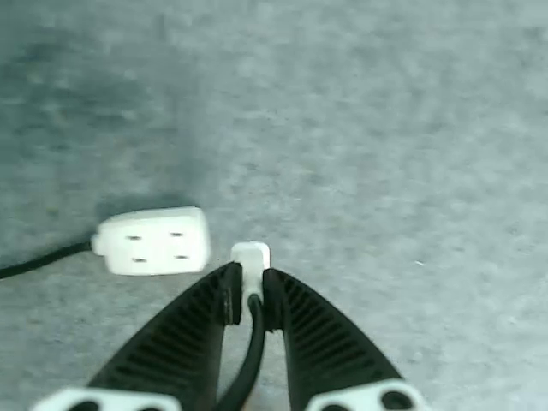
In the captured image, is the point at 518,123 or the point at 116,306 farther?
the point at 116,306

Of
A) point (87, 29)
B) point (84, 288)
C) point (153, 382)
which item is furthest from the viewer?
point (84, 288)

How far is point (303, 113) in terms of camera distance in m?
0.20

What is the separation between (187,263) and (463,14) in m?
0.18

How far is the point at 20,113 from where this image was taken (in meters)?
0.20

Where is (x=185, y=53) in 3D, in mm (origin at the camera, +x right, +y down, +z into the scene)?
(-49, -75, 191)

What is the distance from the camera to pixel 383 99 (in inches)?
7.77

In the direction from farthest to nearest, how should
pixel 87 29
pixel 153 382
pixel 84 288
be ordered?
pixel 84 288 > pixel 87 29 > pixel 153 382

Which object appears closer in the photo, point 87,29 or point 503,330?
point 87,29

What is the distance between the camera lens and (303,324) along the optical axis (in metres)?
0.10

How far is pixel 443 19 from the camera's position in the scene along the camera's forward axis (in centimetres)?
19.0

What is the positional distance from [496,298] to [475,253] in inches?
1.21

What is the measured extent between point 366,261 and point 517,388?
0.12 meters

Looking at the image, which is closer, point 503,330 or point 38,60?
point 38,60

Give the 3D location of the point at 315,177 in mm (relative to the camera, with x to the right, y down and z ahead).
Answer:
(17, -15, 206)

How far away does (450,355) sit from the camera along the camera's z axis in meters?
0.23

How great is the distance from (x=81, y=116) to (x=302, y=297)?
0.508ft

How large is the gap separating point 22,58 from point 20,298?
0.13 m

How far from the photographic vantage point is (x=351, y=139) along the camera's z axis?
7.92 inches

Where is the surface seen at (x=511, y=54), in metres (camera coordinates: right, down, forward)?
(0.114, -0.076, 0.194)

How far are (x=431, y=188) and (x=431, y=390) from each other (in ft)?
0.41

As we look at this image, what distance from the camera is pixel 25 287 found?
0.22 meters

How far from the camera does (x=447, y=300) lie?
0.22 m
